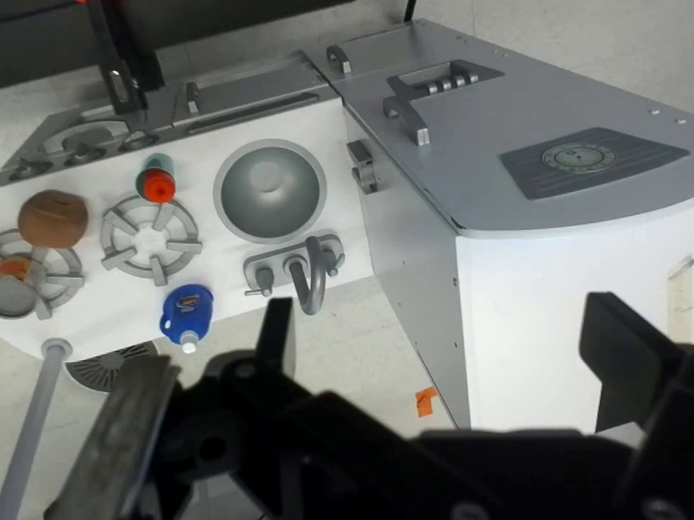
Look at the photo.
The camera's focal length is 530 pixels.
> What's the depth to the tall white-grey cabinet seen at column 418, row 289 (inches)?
22.9 in
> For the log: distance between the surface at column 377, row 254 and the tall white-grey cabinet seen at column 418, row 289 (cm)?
21.6 cm
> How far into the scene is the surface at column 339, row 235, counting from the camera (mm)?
828 mm
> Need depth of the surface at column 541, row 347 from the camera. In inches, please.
18.9 in
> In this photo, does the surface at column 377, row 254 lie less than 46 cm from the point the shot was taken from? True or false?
false
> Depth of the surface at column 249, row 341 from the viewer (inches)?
58.4 in
